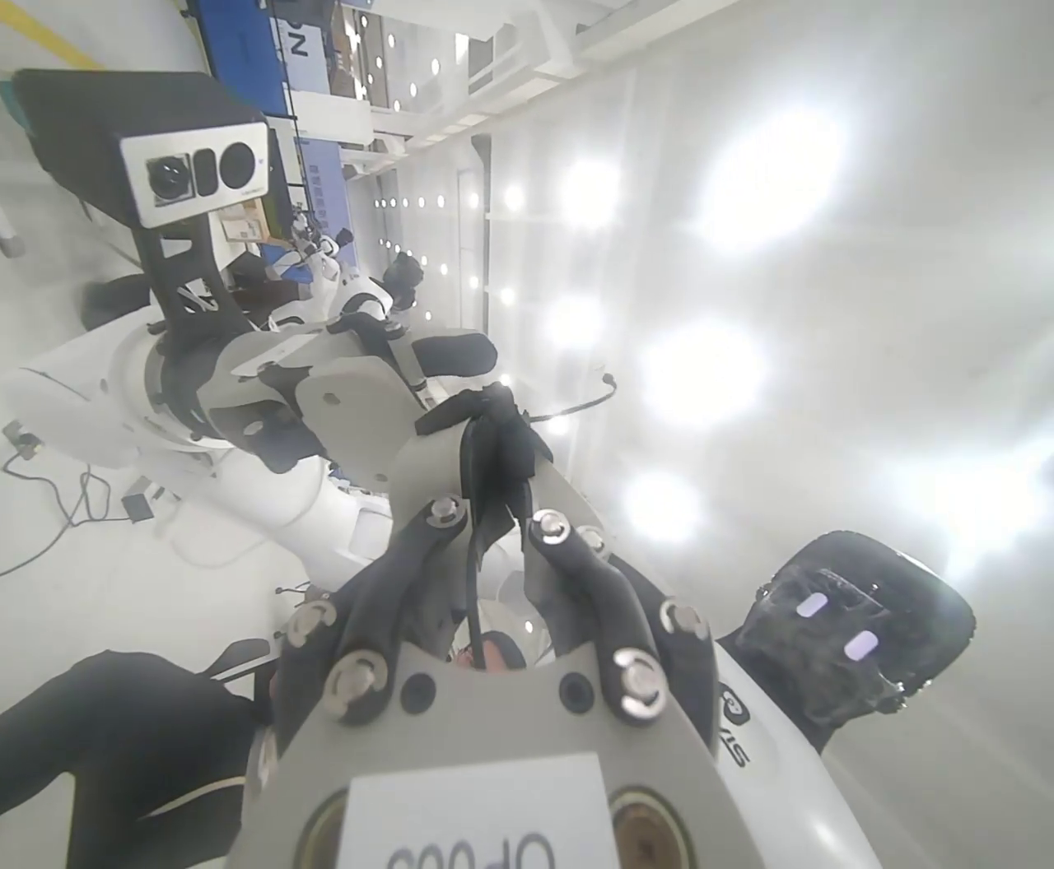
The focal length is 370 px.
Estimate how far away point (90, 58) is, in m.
1.954
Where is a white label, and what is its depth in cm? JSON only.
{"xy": [539, 813], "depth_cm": 4.6}
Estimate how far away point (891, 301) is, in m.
3.126
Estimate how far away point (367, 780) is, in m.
0.051
